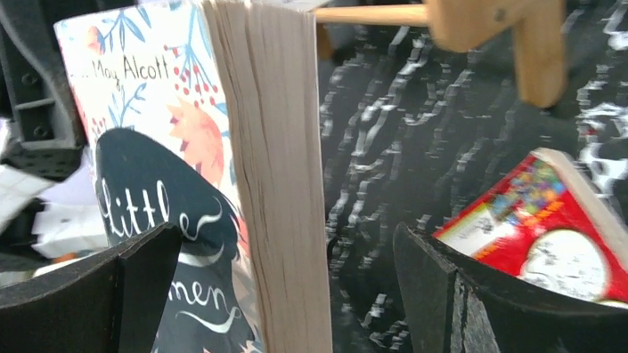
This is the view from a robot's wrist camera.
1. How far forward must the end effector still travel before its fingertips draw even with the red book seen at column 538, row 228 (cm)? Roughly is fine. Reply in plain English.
Still 5 cm.
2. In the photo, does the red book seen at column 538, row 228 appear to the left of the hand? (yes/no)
No
